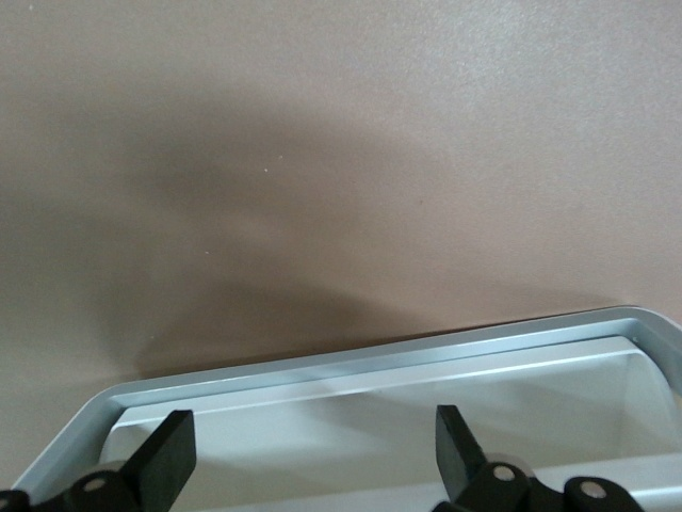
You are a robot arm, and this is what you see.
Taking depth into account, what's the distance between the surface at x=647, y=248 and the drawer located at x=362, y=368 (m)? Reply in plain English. Straight-line distance, the surface at x=647, y=248 to the drawer located at x=362, y=368: 0.139 m.
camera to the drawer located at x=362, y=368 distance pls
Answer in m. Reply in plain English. In this image, the depth of the drawer located at x=362, y=368 is roughly 0.195 m.
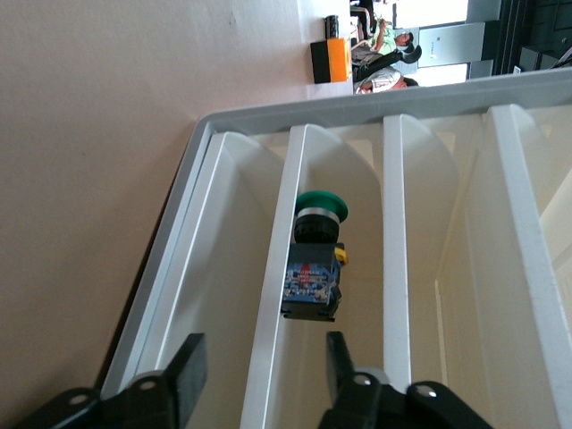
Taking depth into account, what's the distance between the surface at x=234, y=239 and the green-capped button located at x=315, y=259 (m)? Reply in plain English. Straight-line distance, the surface at x=234, y=239 to the green-capped button located at x=315, y=259: 0.095 m.
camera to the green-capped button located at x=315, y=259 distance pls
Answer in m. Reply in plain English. In this image, the depth of the green-capped button located at x=315, y=259 is roughly 0.207 m.
